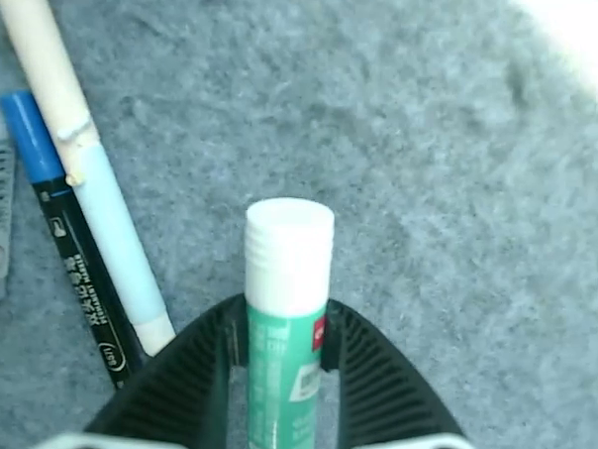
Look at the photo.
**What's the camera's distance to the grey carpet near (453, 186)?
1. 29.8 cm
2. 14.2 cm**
2

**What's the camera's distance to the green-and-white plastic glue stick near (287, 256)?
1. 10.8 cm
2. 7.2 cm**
1

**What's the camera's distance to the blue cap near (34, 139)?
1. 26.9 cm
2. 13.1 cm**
2

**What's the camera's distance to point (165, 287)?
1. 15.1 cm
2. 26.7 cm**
1

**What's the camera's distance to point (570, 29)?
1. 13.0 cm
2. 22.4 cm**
1

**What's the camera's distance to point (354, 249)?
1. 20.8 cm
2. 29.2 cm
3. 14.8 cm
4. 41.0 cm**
3

